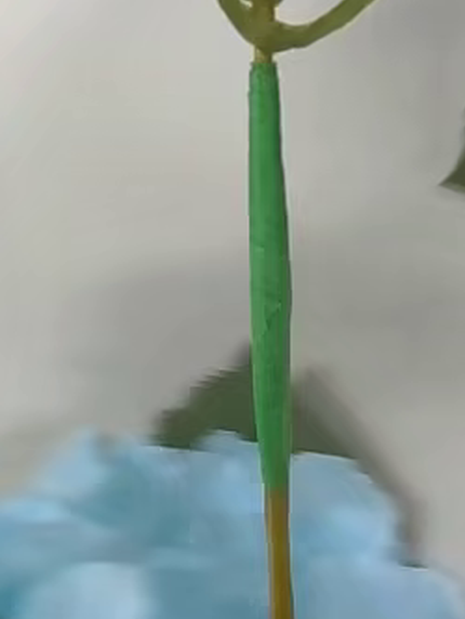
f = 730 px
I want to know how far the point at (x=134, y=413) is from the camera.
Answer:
22 cm
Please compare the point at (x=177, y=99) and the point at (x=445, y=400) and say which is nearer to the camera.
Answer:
The point at (x=445, y=400)
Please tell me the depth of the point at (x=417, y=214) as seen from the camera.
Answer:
18 cm
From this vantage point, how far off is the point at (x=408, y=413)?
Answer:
18 cm
